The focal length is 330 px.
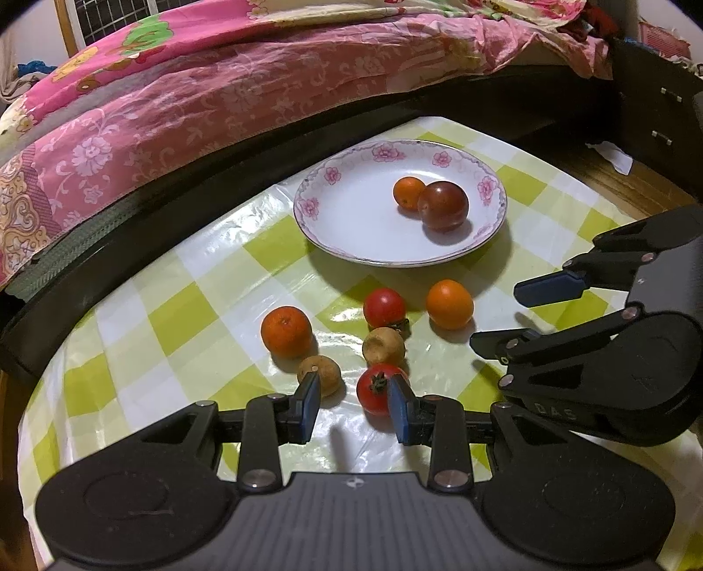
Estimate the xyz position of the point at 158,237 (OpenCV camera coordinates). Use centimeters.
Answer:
(-20.2, -6.9, 28.7)

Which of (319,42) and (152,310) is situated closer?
(152,310)

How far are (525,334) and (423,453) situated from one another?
0.087m

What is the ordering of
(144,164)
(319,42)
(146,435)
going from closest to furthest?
(146,435), (144,164), (319,42)

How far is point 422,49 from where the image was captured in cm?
34.3

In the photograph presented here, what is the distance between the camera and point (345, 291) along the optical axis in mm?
249

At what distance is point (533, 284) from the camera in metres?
0.179

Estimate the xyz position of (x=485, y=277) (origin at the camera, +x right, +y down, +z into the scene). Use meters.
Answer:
(0.101, -0.021, 0.239)

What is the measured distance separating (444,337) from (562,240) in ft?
0.511

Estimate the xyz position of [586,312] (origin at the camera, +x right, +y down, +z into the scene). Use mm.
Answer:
(178, 6, 207)

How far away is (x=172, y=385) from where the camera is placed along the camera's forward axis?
0.689 feet

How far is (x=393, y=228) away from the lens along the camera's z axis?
0.273 meters

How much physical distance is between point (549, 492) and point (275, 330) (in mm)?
179

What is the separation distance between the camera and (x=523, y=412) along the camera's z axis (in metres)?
0.086

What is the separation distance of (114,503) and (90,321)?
1.018ft

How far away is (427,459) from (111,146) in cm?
36.4

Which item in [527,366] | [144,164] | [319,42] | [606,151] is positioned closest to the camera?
[527,366]

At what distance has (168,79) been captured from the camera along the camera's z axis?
229 mm

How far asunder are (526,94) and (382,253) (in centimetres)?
61.1

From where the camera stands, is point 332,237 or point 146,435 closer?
point 146,435

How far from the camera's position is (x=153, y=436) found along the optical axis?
0.071 meters

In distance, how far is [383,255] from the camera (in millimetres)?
255
